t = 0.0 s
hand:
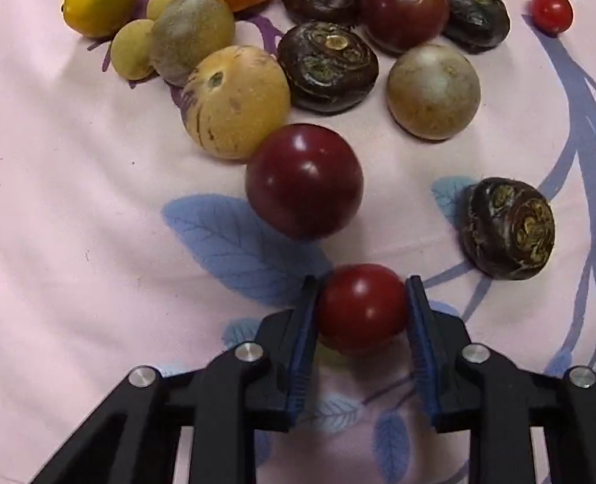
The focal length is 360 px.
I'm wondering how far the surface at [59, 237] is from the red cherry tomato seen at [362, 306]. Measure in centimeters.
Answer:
About 13.1 centimeters.
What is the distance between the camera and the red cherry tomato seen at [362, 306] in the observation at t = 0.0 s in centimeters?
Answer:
About 10.6 centimeters.
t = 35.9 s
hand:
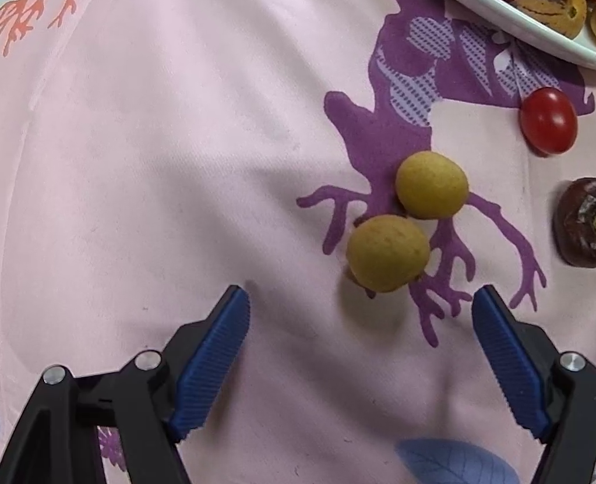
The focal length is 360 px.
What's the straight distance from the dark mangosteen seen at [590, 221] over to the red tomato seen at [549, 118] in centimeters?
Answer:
About 5.0 centimeters.
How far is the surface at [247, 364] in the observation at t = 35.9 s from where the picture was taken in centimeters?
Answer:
About 13.0 centimeters.
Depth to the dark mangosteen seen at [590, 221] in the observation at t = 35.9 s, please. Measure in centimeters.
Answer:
About 11.6 centimeters.
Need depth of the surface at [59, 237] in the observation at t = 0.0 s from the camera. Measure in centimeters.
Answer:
About 13.5 centimeters.
